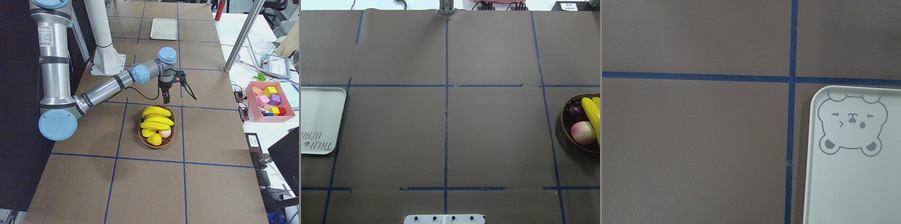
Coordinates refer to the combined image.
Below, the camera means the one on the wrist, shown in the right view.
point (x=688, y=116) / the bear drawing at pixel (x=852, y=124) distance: 263 mm
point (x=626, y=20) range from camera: 345 mm
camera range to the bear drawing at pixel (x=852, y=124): 349 mm
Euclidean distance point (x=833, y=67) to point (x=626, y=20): 337 mm
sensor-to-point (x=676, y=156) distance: 351 mm
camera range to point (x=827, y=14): 344 mm
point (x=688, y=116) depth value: 349 mm
